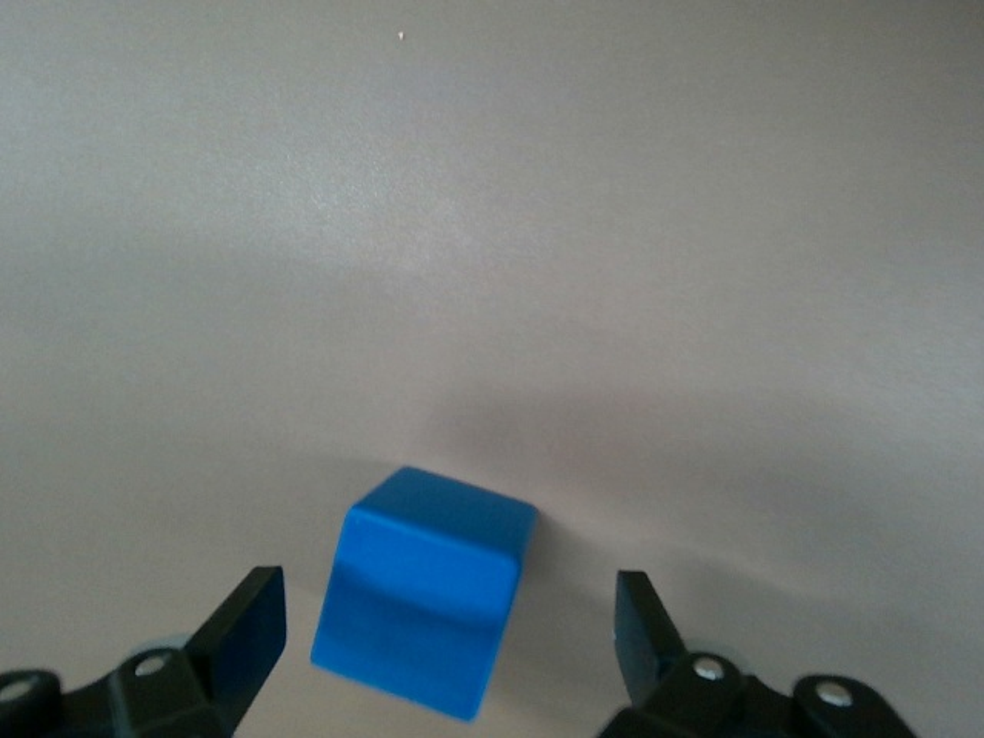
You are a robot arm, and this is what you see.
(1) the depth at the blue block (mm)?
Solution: About 154 millimetres.
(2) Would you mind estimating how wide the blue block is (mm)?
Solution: I'd say 48 millimetres.
